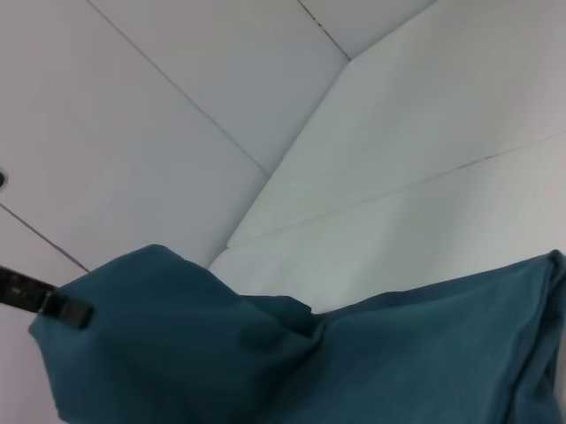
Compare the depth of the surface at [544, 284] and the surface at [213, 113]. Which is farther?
the surface at [213, 113]
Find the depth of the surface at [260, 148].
about 114.1 cm
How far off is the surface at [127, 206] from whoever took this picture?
about 97.6 cm
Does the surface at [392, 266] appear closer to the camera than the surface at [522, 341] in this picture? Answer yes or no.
no
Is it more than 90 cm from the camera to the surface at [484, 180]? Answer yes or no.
no
